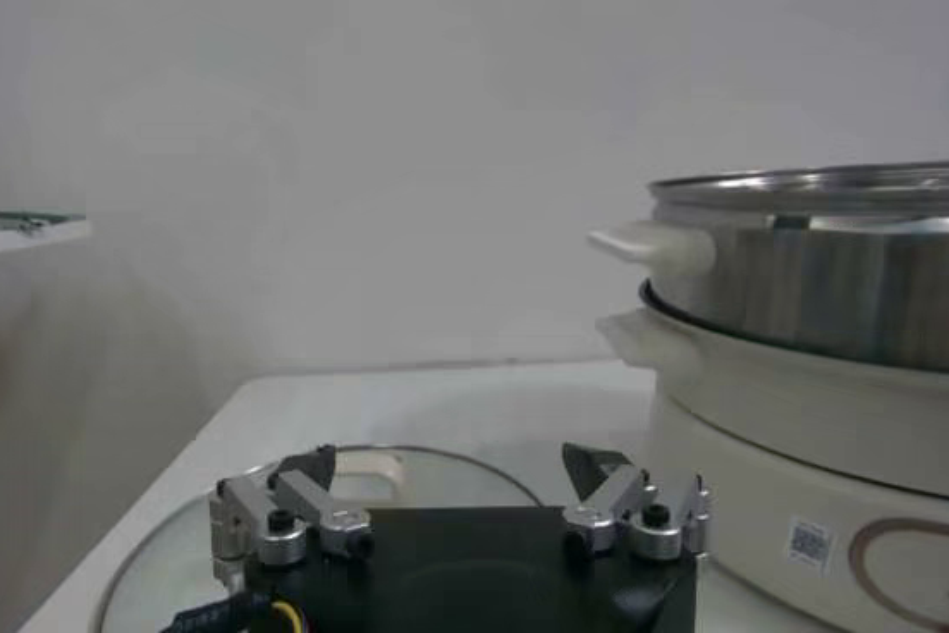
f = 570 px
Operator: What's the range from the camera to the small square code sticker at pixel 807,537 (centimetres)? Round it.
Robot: About 26 centimetres
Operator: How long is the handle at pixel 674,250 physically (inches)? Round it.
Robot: About 3 inches
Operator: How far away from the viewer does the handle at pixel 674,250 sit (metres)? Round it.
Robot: About 0.29 metres
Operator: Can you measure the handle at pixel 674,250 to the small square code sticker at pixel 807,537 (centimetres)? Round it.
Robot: About 15 centimetres
